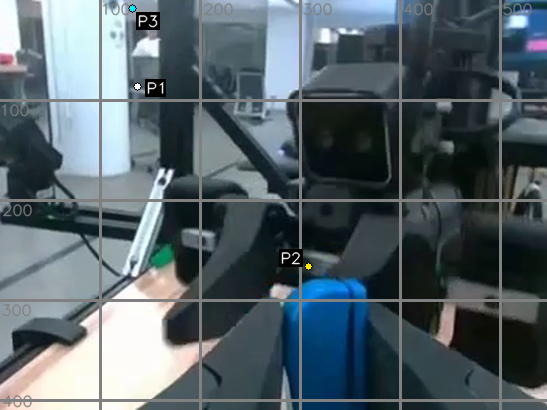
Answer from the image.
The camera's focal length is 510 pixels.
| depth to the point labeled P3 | 4.54 m |
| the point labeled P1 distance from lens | 4.76 m |
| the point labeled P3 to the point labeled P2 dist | 4.82 m |
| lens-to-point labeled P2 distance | 0.23 m |
